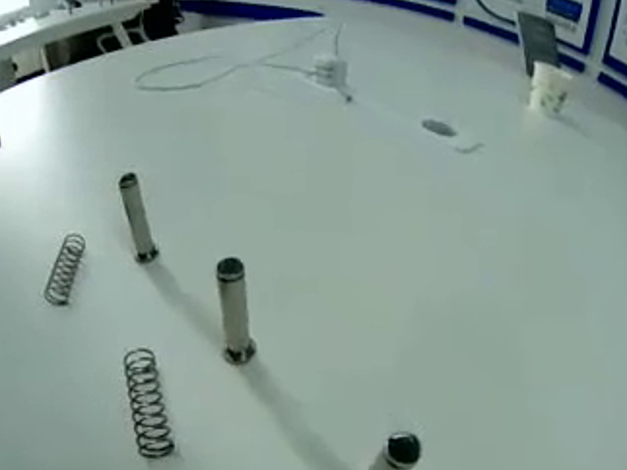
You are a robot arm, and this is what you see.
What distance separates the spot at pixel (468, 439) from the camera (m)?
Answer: Approximately 0.162 m.
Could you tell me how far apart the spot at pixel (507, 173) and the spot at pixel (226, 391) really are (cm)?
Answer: Approximately 33.7 cm.
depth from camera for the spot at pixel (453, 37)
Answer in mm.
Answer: Approximately 1994 mm.
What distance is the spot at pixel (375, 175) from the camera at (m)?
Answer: Approximately 0.338 m.
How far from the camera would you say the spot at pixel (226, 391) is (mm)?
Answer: Approximately 174 mm.
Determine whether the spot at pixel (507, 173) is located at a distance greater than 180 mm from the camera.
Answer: Yes.
